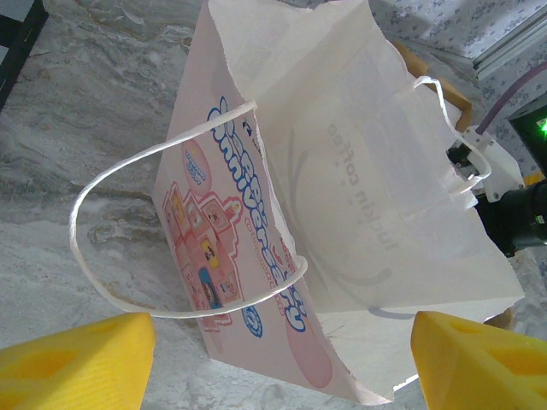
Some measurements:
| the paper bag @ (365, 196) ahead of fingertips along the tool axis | 0.17 m |
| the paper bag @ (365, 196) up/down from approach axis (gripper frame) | 0.03 m down |
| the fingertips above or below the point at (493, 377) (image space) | Above |
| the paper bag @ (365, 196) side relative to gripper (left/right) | Right |
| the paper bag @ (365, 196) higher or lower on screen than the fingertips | Higher |
